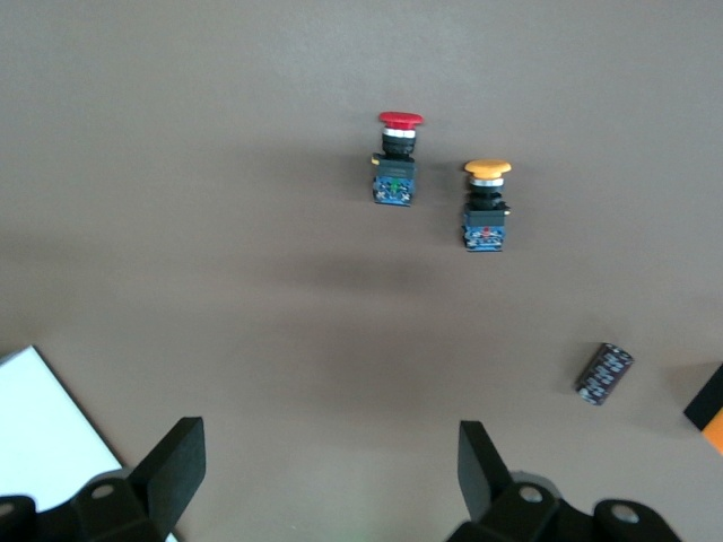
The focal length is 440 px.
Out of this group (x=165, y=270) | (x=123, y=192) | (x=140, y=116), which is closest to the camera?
(x=140, y=116)

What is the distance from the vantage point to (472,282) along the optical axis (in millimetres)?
448

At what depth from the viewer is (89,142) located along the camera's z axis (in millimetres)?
414

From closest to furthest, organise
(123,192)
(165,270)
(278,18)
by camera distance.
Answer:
(278,18) → (123,192) → (165,270)

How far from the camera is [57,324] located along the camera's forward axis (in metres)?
0.49

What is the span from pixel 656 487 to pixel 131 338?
2.143ft

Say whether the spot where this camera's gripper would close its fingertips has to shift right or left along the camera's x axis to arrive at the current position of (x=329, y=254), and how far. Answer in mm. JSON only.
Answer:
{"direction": "left", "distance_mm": 25}

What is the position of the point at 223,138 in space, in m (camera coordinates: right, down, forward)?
(-0.132, -0.126, 0.407)

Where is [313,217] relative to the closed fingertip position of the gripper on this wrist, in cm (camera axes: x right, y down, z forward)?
(-3.9, -11.4, 26.6)

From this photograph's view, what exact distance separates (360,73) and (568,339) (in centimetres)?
34.2

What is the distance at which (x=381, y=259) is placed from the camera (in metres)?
0.44

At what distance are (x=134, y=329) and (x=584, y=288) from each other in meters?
0.48

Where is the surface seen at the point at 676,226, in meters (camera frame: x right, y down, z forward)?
(0.300, -0.045, 0.417)

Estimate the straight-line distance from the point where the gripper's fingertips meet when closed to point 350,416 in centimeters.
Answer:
36.8

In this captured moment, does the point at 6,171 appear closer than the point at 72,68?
No

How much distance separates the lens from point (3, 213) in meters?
0.44

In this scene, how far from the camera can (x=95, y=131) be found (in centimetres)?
41.0

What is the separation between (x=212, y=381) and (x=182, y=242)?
16.8 centimetres

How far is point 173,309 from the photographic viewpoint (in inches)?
18.68

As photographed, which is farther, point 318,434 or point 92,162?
point 318,434

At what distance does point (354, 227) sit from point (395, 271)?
0.06 metres

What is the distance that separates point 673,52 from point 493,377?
0.35 m

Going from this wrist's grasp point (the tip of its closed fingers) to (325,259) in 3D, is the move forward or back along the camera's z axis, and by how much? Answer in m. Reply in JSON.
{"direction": "forward", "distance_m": 0.282}

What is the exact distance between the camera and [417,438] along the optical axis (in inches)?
20.56

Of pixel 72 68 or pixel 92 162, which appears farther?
pixel 92 162

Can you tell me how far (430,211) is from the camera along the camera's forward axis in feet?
1.39

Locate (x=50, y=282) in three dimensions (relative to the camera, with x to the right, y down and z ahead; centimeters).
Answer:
(-34.0, 1.1, 46.9)
